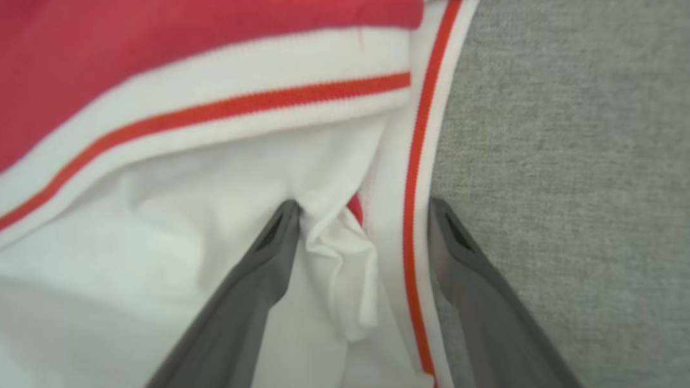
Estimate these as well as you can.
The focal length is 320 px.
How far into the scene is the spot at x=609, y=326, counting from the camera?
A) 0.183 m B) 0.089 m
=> B)
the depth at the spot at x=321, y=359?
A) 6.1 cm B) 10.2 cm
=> B)
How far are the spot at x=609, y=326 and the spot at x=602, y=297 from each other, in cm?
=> 0.9 cm
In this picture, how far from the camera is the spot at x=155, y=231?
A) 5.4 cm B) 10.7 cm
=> B)
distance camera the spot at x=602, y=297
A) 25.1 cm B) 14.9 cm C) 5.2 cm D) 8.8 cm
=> D)
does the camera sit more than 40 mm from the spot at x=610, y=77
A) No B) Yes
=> B)
